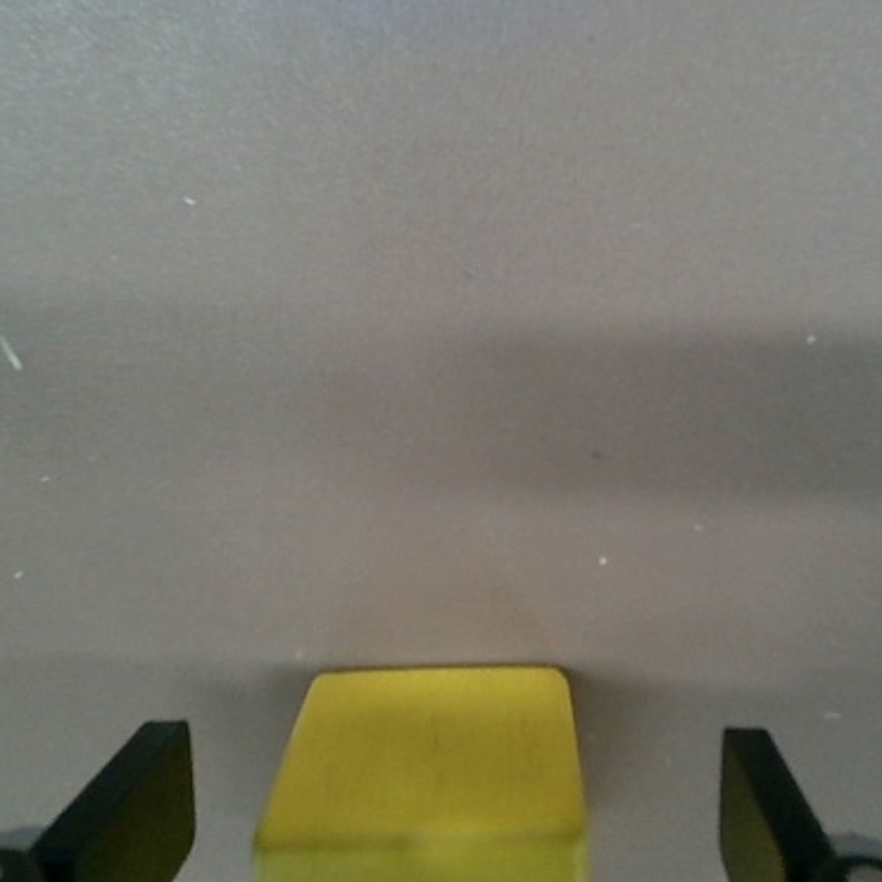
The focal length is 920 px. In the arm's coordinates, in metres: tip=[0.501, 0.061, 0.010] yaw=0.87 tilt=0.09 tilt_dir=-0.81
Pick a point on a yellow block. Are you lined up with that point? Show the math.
Yellow block: pixel (421, 830)
Spot straight below the gripper: (466, 752)
Offset right in the image: about -0.005 m
Offset up in the image: about 0.005 m, ignoring height (the point only appears below the landing spot because of the viewpoint)
Image right, in the arm's axes = (cos(yaw), sin(yaw)) = (cos(0.87), sin(0.87)) = (0.645, 0.764)
Image up, in the arm's axes = (-sin(yaw), cos(yaw)) = (-0.764, 0.645)
Move = offset right * image right + offset up * image up = -0.005 * (0.645, 0.764) + 0.005 * (-0.764, 0.645) = (-0.007, -0.001) m
New position = tip + move = (0.501, 0.061) + (-0.007, -0.001) = (0.494, 0.060) m
Length of the move = sqrt((-0.007)^2 + (-0.001)^2) = 0.007 m
Lined up (within 0.02 m)? 0.007 < 0.02, so yes
